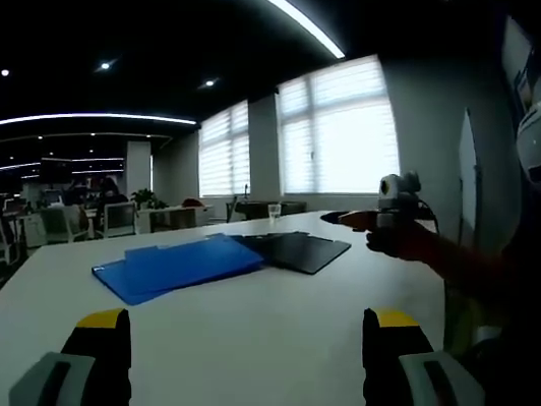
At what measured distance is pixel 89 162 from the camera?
511.4 centimetres

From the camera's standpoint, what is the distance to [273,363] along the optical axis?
0.640 feet

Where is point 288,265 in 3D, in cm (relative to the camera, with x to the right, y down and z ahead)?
(4.6, 15.6, 52.6)

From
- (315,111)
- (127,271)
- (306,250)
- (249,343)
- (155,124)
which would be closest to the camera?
(249,343)

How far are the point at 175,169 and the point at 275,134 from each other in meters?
4.48

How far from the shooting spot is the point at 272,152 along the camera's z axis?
11.874 ft

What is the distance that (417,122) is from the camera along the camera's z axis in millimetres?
1867

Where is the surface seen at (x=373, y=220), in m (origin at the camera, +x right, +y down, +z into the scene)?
(0.158, 0.025, 0.301)

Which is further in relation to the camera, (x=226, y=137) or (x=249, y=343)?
(x=226, y=137)

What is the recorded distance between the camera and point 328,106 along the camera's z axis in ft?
8.87

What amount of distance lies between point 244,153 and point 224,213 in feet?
4.82

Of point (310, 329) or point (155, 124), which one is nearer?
point (310, 329)

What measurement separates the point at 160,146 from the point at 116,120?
2.33 metres

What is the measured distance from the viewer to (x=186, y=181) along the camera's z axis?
20.483ft

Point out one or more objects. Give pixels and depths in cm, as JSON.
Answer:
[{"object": "white worktop", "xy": [261, 351], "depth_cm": 21.9}, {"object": "blue folders", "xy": [175, 265], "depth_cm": 47.1}, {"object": "black folders", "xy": [297, 249], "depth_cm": 65.6}]

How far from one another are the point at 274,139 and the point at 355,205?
1777 millimetres

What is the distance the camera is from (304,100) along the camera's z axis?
299.3 cm

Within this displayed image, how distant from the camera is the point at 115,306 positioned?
27.6 cm
